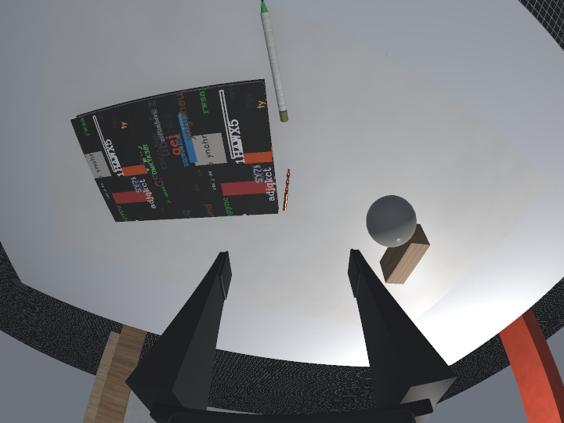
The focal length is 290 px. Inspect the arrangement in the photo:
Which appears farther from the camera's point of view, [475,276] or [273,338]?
[273,338]

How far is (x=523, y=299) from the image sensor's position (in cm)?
48.8

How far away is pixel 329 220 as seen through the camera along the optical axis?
0.34 m

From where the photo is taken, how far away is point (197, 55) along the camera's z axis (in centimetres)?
21.9

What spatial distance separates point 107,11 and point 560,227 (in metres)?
0.71

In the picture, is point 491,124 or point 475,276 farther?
point 475,276

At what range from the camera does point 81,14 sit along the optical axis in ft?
0.59

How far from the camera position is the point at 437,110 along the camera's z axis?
0.24 metres

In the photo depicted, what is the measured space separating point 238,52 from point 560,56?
359 millimetres

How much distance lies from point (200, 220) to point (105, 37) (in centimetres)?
23.3

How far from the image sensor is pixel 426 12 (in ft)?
0.61

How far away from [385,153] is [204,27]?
210 mm

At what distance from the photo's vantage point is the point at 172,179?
28.7cm

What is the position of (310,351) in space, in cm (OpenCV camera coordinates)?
(6.3, 30.6, 57.6)

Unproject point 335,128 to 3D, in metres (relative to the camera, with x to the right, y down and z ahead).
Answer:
(0.051, -0.079, 0.263)

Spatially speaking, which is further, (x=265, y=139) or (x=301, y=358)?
(x=301, y=358)

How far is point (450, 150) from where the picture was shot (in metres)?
0.27
